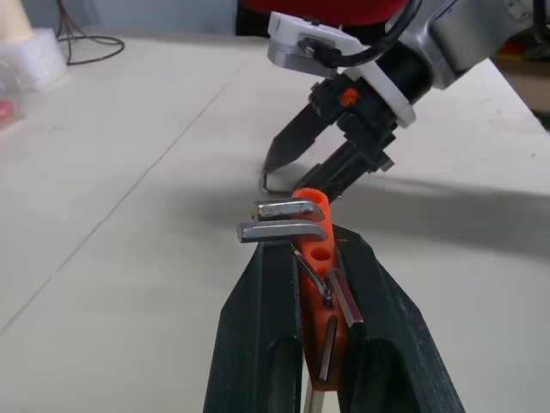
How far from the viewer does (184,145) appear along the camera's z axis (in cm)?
33.5

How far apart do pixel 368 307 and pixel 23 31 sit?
1.764 ft

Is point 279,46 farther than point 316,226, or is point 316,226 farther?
point 279,46

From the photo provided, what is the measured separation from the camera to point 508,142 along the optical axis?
0.348 metres

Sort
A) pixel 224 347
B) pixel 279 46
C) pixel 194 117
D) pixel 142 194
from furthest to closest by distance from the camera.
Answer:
1. pixel 194 117
2. pixel 142 194
3. pixel 279 46
4. pixel 224 347

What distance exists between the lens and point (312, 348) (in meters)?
0.067

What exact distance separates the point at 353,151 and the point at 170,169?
17.0 centimetres

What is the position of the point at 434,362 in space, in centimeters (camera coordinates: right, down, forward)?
(2.7, 2.6, 5.7)

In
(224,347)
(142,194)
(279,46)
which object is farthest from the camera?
(142,194)

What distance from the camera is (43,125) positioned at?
370mm

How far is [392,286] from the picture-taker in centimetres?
6.9

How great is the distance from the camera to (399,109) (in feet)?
0.670

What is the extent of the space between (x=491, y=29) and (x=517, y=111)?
0.887 ft

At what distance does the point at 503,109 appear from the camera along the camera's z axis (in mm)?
411

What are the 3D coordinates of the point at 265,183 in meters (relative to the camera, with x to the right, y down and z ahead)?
(-0.009, -0.020, 0.284)

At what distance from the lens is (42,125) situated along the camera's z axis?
1.215 ft

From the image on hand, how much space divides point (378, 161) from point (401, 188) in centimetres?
7.9

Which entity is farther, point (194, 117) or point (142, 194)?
point (194, 117)

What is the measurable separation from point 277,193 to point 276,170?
3.3 cm

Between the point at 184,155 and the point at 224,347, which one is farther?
the point at 184,155

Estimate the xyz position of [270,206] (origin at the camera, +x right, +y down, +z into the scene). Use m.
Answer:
(-0.001, 0.000, 0.083)

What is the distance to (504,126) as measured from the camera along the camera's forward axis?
0.377 m
